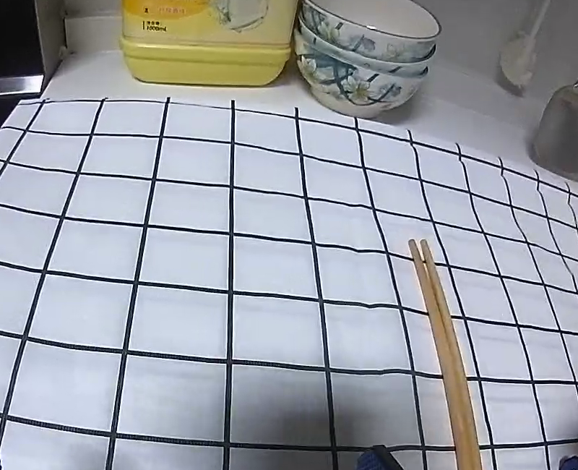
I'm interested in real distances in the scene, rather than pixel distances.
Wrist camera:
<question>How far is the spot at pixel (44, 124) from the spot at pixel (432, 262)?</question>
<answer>The segment joining the spot at pixel (44, 124) and the spot at pixel (432, 262) has a length of 27.7 cm.</answer>
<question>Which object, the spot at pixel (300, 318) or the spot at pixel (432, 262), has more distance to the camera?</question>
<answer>Of the spot at pixel (300, 318) and the spot at pixel (432, 262), the one farther from the camera is the spot at pixel (432, 262).</answer>
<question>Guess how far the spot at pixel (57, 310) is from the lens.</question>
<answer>The spot at pixel (57, 310) appears at a camera distance of 18.6 cm.</answer>
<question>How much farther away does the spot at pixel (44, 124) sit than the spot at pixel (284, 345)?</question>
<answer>The offset in depth of the spot at pixel (44, 124) relative to the spot at pixel (284, 345) is 6.7 cm.</answer>
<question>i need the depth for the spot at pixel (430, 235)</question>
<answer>The depth at the spot at pixel (430, 235) is 29.6 cm.</answer>
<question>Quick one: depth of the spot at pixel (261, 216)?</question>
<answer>From the lens, the spot at pixel (261, 216) is about 26.3 cm away.</answer>
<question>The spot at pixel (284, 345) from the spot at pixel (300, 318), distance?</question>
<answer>distance from the spot at pixel (284, 345) to the spot at pixel (300, 318) is roughly 1.9 cm</answer>
